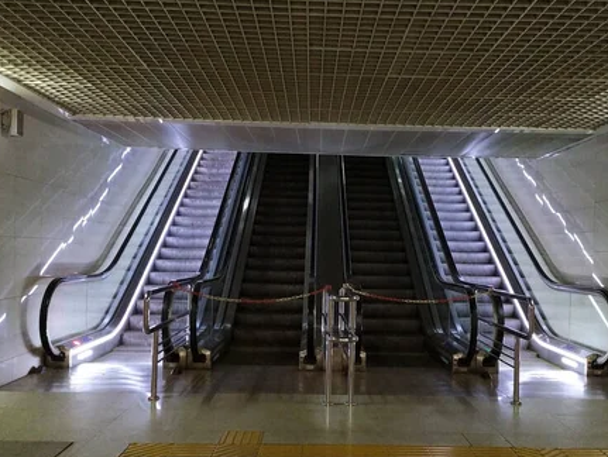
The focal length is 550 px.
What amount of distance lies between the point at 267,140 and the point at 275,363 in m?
2.81

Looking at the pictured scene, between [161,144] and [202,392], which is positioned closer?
[202,392]

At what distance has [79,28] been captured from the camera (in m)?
3.84

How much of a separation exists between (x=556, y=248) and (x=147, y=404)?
569cm

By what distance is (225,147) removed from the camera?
7.70m

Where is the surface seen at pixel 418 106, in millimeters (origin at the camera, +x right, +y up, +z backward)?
(1147, 1215, -5492)

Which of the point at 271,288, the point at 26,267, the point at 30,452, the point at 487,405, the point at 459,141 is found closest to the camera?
the point at 30,452

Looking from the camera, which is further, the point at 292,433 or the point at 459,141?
the point at 459,141

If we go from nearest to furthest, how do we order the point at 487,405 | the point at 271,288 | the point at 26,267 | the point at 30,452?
the point at 30,452 < the point at 487,405 < the point at 26,267 < the point at 271,288

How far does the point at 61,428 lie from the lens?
424 cm

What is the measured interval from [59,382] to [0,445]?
1.80m

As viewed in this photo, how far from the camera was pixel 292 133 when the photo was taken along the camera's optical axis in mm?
6687

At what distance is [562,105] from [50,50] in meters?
4.47

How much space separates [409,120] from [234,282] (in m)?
3.62

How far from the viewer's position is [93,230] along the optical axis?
768 cm

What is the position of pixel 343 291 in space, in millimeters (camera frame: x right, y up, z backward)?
(390, -618, -5317)

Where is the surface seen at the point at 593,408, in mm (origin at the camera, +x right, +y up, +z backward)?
(2643, -1642, -4757)

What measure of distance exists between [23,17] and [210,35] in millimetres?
1168

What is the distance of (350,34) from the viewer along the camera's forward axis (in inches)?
149

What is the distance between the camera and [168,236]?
32.2 ft

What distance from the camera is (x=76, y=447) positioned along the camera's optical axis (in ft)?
12.5

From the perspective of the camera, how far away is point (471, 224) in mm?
9976

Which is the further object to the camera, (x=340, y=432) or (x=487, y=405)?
(x=487, y=405)
